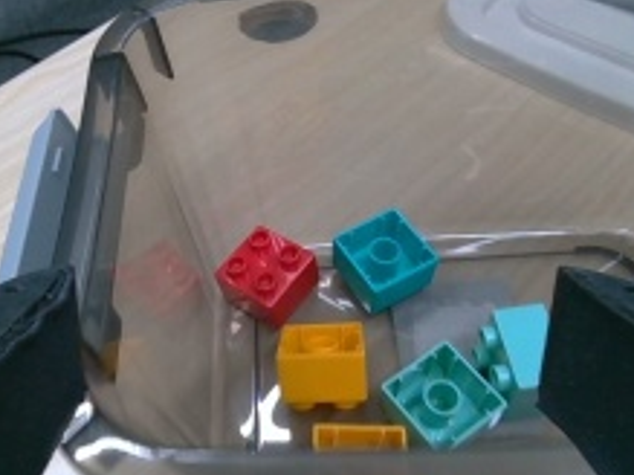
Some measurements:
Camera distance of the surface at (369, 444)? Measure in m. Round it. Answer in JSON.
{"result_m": 0.22}

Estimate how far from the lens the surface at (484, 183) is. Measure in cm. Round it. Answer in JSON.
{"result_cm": 28}

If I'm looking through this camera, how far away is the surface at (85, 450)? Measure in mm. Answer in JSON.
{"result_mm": 115}

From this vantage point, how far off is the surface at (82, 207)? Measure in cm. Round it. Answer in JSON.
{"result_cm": 15}

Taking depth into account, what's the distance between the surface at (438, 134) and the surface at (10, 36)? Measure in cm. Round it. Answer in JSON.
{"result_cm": 150}

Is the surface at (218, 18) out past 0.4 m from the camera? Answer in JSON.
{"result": false}

